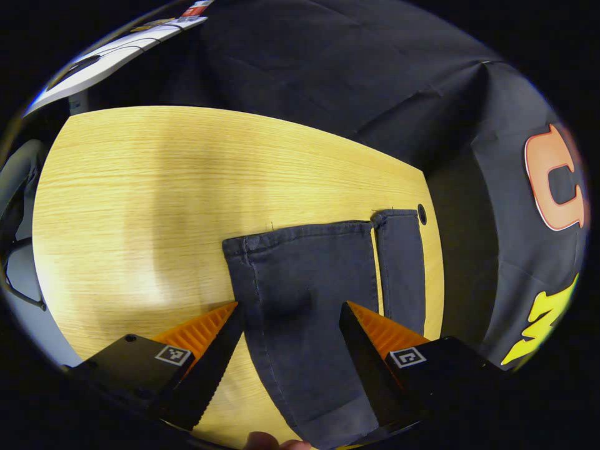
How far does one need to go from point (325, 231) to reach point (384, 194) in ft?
0.557

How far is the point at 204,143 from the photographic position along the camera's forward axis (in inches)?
6.66

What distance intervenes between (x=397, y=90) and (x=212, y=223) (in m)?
0.603

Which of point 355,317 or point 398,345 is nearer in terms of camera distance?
point 398,345

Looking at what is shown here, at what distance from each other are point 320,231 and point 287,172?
0.084m

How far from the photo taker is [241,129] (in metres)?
0.195

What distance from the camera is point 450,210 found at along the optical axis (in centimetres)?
45.8

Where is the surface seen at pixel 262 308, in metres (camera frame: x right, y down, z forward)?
(-0.034, 0.087, 0.167)

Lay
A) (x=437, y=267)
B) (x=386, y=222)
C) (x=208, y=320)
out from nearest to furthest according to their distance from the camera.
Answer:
1. (x=208, y=320)
2. (x=386, y=222)
3. (x=437, y=267)

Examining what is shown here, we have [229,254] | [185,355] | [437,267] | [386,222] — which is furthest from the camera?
[437,267]

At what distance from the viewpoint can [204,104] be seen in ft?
1.692

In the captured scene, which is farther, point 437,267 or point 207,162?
point 437,267

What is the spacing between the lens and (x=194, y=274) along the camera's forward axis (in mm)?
145

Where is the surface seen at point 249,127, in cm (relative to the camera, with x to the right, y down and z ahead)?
(-5.8, -12.7, 20.1)

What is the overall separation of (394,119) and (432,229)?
39.6cm

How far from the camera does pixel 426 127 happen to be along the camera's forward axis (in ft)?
1.463

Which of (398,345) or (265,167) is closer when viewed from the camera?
(398,345)

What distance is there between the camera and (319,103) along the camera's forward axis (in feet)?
1.617

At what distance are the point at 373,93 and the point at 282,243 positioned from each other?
551 millimetres

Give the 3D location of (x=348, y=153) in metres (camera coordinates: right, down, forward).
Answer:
(0.077, -0.129, 0.293)

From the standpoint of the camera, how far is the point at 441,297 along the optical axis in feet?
1.482

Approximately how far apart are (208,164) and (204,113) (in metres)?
0.077

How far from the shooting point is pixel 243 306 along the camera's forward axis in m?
0.157
